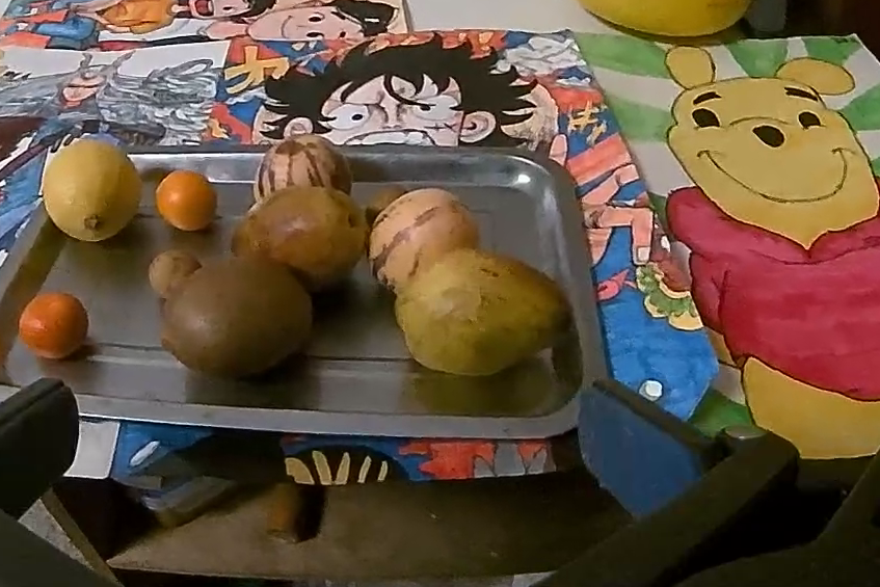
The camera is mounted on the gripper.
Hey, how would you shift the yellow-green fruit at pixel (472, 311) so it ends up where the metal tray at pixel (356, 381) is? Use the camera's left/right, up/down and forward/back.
45 mm to the left; 36 mm down; 32 mm forward
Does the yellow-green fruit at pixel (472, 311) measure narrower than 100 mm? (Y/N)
Y
